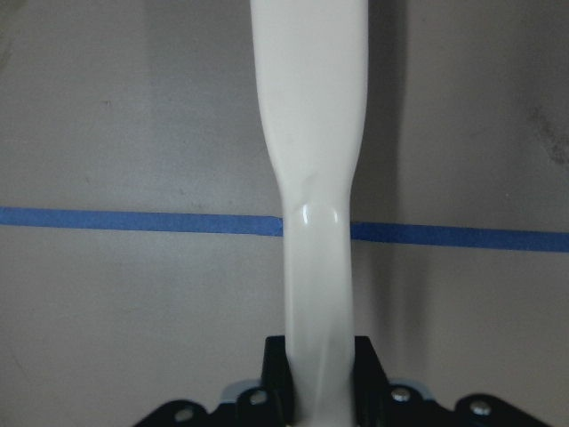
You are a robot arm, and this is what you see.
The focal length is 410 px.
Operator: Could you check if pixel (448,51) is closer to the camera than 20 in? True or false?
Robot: true
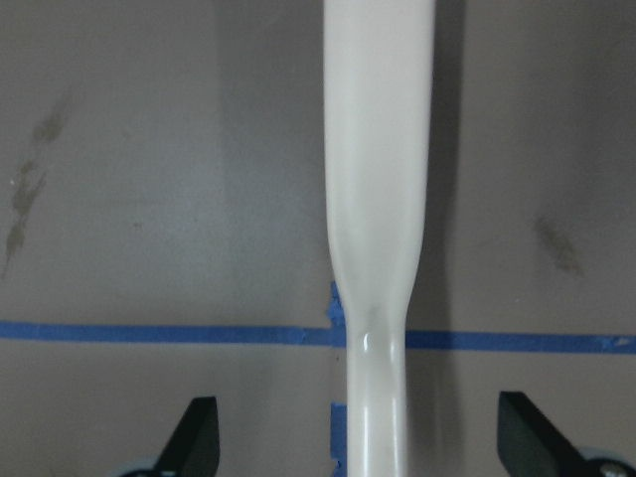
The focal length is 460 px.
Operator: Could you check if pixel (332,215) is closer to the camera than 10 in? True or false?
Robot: true
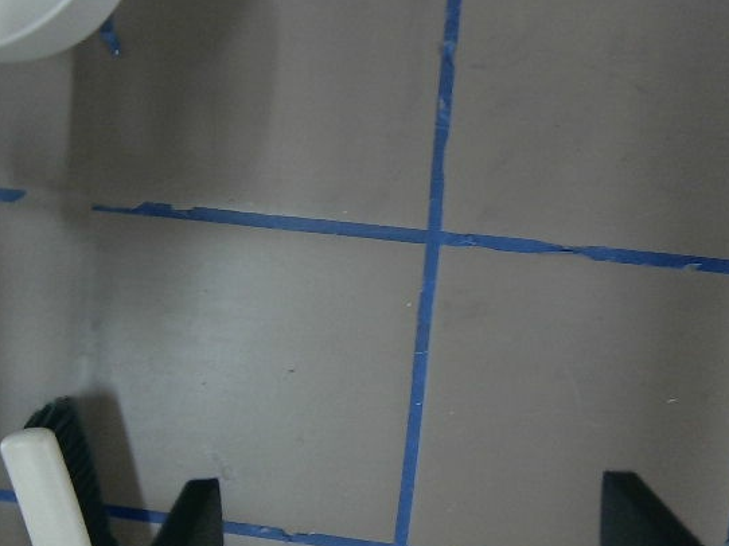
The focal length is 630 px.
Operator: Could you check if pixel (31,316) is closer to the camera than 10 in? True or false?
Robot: false
